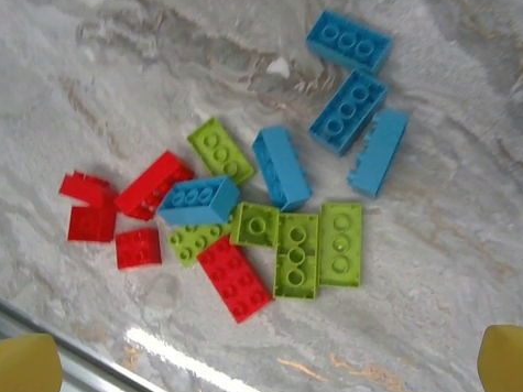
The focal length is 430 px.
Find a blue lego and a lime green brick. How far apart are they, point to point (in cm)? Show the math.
Blue lego: pixel (337, 39), depth ≈ 35.3 cm
Lime green brick: pixel (340, 218), depth ≈ 33.4 cm
Difference in the image plane ≈ 14.6 cm
Depth difference = 35.3 - 33.4 = 1.9 cm
Distance = √(difference in the image plane² + depth difference²) = √(14.6² + 1.9²) = 14.7 cm
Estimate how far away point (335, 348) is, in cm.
32.5
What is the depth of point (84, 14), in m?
0.447
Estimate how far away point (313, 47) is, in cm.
35.9
